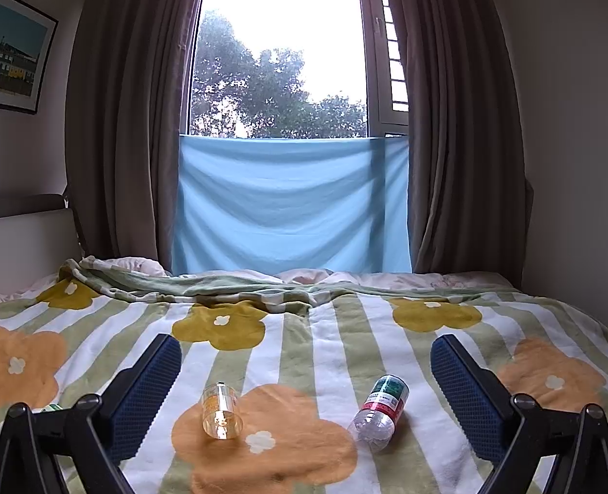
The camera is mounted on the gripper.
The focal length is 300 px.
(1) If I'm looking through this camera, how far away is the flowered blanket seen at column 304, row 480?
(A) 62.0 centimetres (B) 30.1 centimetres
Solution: B
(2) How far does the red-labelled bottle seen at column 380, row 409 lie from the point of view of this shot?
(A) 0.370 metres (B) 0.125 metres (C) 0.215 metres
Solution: A
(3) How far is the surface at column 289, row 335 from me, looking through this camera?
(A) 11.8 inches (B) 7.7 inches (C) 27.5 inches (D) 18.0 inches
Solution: C
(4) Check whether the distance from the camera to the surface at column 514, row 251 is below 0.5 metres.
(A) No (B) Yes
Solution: A
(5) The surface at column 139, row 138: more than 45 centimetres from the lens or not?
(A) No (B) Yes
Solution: B
